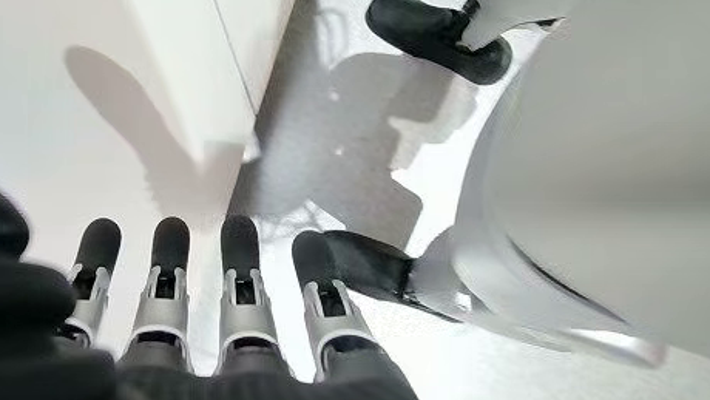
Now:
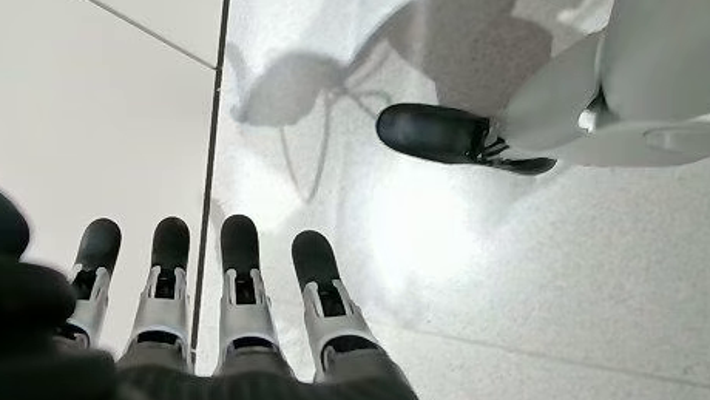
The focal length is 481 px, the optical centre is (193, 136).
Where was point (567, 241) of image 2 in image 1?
[575, 372]
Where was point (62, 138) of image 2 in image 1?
[150, 117]
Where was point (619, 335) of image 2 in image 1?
out of view
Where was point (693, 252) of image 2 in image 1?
out of view
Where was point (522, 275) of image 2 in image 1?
out of view
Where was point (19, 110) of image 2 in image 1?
[133, 68]
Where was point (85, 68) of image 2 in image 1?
[184, 56]
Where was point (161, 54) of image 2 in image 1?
[230, 76]
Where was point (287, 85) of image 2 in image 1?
[318, 150]
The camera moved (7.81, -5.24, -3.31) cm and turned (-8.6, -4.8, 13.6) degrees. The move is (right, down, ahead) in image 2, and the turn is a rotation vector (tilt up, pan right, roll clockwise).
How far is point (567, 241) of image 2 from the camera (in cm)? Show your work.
Match in image 1: (575, 372)
Lens distortion: too large to triangulate
Estimated depth ≈ 56.7 cm
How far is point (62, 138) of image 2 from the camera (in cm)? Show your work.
Match in image 1: (150, 117)
Lens distortion: small
Corrected for the turn = (150, 117) rotated by (8.6, 4.8, -13.6) degrees = (178, 51)
Parallax in x = 178 − 62 = 116 px
Pixels from centre = 178 − 193 = -15 px
Depth = (focal length × move right − pixels from centre × move ahead) / parallax = (481 × 7.81 − (-15) × (-3.31)) / 116 = (3756.61 − 49.65) / 116 = 3706.96 / 116 = 32.0 cm
